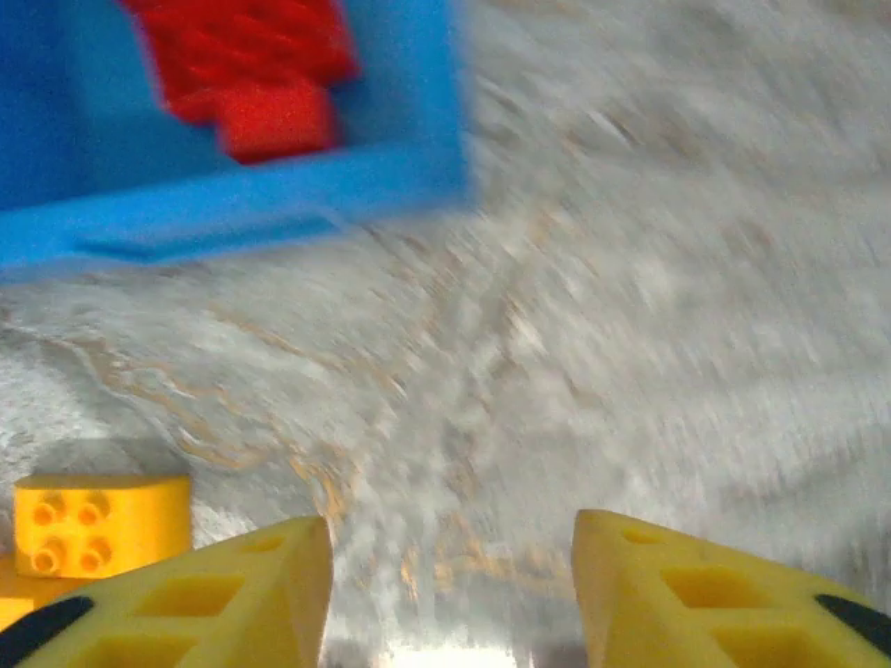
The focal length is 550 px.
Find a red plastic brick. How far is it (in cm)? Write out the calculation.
Pixel: (267, 124)
Opposite edges: (219, 128), (334, 114)
Span in the image = sqrt((334 - 219)^2 + (128 - 114)^2) = 116 px
True span ≈ 3.6 cm
Depth = focal length * true span / span in the image = 550 * 3.6 / 116 = 17.1 cm
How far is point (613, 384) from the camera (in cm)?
19.9
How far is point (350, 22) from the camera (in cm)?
19.6
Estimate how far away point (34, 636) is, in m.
0.06
